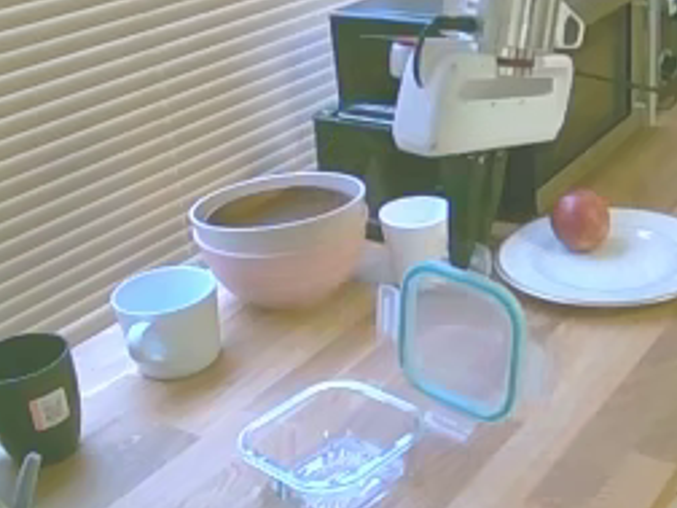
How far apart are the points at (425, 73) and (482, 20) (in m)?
0.066
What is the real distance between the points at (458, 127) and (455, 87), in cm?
3.1
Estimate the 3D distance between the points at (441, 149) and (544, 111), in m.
0.140
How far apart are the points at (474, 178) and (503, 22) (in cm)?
12.2
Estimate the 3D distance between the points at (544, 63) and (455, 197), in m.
0.125
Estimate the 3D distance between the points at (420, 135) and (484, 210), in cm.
12.2
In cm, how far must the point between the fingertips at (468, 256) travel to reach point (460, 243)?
1.7
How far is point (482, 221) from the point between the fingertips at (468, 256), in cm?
3.4
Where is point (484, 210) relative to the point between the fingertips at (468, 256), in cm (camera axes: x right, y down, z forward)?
1.3, -3.6, -1.5
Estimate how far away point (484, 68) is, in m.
0.771
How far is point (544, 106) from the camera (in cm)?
85.8
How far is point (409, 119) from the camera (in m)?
0.742
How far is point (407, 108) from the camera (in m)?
0.743
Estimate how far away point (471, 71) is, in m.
0.757
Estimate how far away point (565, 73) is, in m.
0.867
